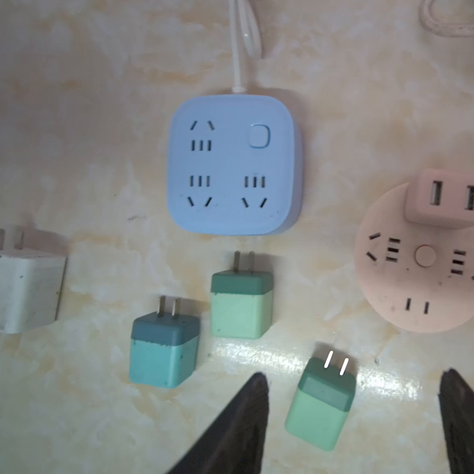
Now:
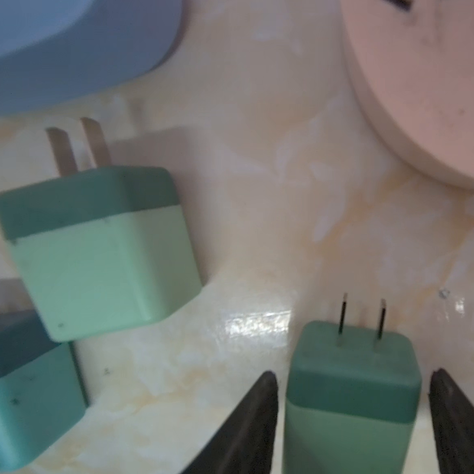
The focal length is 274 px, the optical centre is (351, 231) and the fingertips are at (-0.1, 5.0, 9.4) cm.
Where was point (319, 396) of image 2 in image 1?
[311, 389]
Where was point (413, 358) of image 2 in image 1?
[354, 386]
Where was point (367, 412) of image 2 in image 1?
[329, 403]
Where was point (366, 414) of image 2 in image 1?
[328, 403]
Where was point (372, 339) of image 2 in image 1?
[338, 373]
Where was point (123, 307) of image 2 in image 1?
[246, 330]
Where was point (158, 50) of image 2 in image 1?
[283, 227]
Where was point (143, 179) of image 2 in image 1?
[266, 281]
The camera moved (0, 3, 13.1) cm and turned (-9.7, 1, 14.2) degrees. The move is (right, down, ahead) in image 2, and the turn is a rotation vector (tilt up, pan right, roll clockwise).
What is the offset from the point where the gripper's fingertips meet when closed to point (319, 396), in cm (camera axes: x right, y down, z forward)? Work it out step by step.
In image 1: (311, 389)
Lens distortion: small, but non-square pixels can throw off triangulation
Depth by eye: about 8.1 cm
Right of the camera: about -1.0 cm
Down from the camera: about 4.6 cm
Offset = (right, down, depth) - fingertips = (-1.0, 4.6, 8.1) - (-0.1, 5.0, 9.4) = (-0.9, -0.4, -1.3) cm
Is that point where the fingertips would close? maybe
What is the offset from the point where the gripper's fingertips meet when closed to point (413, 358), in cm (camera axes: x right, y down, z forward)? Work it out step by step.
In image 1: (354, 386)
Lens distortion: small, but non-square pixels can throw off triangulation
Depth by eye: about 9.2 cm
Right of the camera: about 2.1 cm
Down from the camera: about 4.0 cm
Offset = (right, down, depth) - fingertips = (2.1, 4.0, 9.2) - (-0.1, 5.0, 9.4) = (2.2, -1.0, -0.2) cm
Is that point where the fingertips would close? maybe
